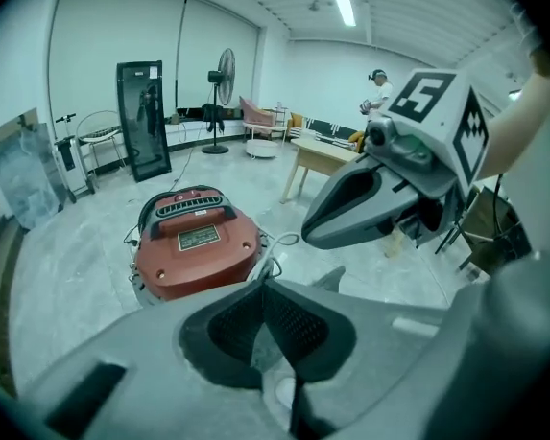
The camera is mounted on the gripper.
**Question:** For this image, determine the depth of pixel (292,105). Roughly is fine.
**Answer:** 10 ft

**Question:** Compared with the black-framed panel, is pixel (284,170) farther from the camera? It may not be in the frame, in which case answer 'absent'.
**Answer:** Yes

**Question:** Tell me how far into the scene pixel (312,81) sits, measured from the camera. Roughly is fine.
**Answer:** 9 ft

**Question:** What's the camera-distance offset of pixel (319,135) beyond the red vacuum cleaner seen at (195,245)? Roughly is fine. It may not be in the frame, in which case answer 'absent'.
**Answer:** 9 ft

